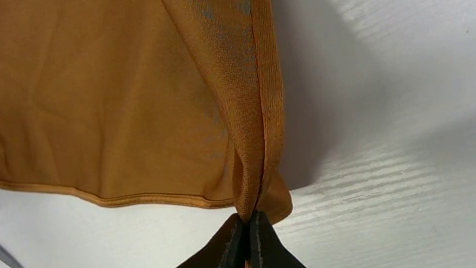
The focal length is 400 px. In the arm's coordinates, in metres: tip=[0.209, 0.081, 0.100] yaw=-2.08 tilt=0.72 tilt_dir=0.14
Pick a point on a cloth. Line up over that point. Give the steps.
Cloth: at (111, 67)
Spot straight below the gripper: (319, 164)
Error right in the picture ≈ -0.136 m
Error up in the picture ≈ 0.050 m
Picture right, in the arm's axes = (cos(yaw), sin(yaw)) = (cos(-2.08), sin(-2.08)) = (-0.487, -0.873)
Picture up, in the arm's axes = (-sin(yaw), cos(yaw)) = (0.873, -0.487)
Move = error right × picture right + error up × picture up = -0.136 × (-0.487, -0.873) + 0.050 × (0.873, -0.487) = (0.110, 0.094) m
Target = tip + move = (0.209, 0.081) + (0.110, 0.094) = (0.319, 0.175) m
Distance to move = √(0.110² + 0.094²) = 0.145 m
Lined up already (within 0.02 m)? 0.145 ≥ 0.02, so no
